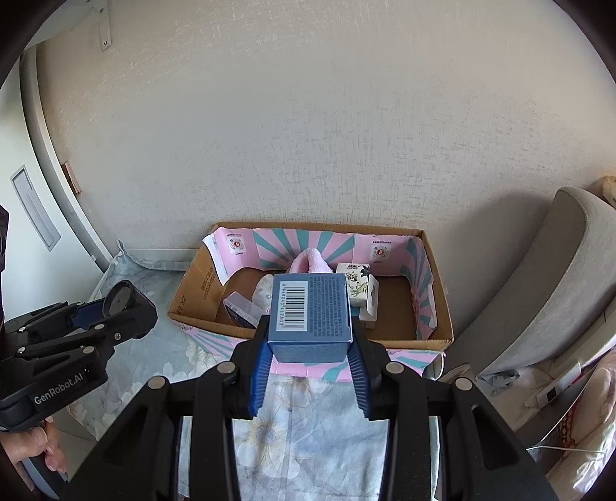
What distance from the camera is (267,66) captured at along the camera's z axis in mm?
186

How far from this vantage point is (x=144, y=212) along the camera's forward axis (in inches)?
13.90

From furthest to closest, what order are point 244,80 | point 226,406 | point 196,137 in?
point 196,137 → point 244,80 → point 226,406

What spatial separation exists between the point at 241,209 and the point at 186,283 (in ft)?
0.441

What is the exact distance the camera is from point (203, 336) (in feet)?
0.815

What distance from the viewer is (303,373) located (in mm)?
265

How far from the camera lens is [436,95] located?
18.0 cm

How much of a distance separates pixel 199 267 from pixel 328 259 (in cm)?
18.8

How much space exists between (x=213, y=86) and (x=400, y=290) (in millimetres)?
379

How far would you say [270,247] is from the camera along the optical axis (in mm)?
356

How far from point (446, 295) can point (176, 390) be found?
479mm

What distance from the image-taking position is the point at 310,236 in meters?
0.331

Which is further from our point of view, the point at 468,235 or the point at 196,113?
the point at 468,235

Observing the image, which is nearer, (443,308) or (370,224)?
(443,308)

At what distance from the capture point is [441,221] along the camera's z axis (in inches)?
11.86

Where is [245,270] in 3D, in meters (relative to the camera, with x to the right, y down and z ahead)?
(-0.105, 0.013, 0.392)

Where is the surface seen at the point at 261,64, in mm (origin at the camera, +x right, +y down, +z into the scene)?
(-49, -213, 184)
